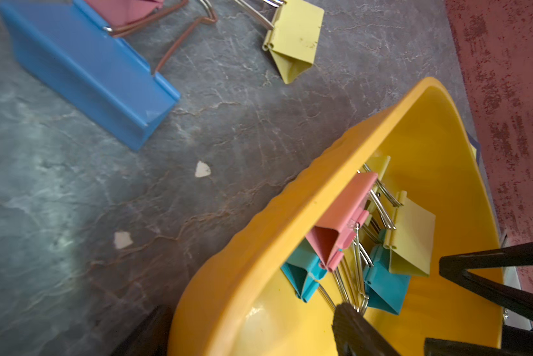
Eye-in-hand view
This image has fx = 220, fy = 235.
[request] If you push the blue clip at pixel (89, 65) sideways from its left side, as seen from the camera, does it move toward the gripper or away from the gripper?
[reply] toward the gripper
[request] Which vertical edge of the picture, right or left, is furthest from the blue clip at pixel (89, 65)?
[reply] right
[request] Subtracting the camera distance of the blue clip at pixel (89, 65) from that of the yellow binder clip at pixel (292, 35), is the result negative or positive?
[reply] positive
